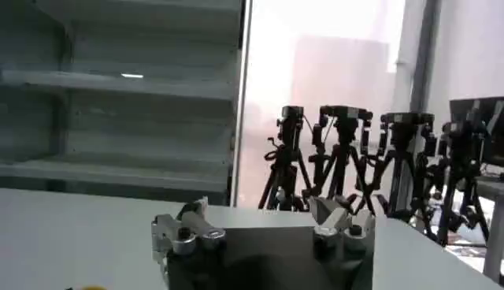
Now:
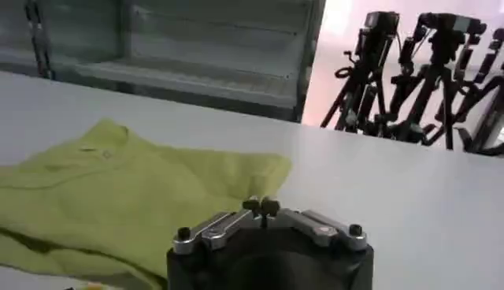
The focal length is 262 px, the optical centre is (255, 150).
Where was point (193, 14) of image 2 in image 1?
[131, 113]
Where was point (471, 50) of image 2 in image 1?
[367, 131]
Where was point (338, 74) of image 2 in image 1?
[267, 157]
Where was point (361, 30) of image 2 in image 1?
[278, 120]
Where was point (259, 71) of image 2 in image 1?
[196, 159]
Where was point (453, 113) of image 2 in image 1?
[369, 182]
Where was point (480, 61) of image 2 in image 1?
[378, 139]
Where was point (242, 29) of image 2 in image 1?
[177, 124]
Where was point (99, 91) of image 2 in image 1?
[11, 190]
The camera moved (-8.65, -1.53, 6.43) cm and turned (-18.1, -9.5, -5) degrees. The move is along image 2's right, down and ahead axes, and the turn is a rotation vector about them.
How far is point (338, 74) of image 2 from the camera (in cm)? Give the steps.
Match in image 1: (267, 157)
Lens distortion: small
Without the rotation = (267, 157) rotated by (18.1, 9.5, 5) degrees = (316, 74)
Disparity in x = 316 - 338 = -22 px
Pixels from centre = 316 - 255 = 61 px
Depth = (focal length * move right - pixels from centre * move ahead) / disparity = (262 * (-8.65) - 61 * 6.43) / (-22) = (-2266.3 - 392.23) / (-22) = -2658.53 / (-22) = 120.8 cm
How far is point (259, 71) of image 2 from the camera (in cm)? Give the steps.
Match in image 1: (196, 159)
Lens distortion: small
Without the rotation = (196, 159) rotated by (18.1, 9.5, 5) degrees = (242, 71)
Disparity in x = 242 - 259 = -17 px
Pixels from centre = 242 - 255 = -13 px
Depth = (focal length * move right - pixels from centre * move ahead) / disparity = (262 * (-8.65) - (-13) * 6.43) / (-17) = (-2266.3 - (-83.59)) / (-17) = -2182.71 / (-17) = 128.4 cm
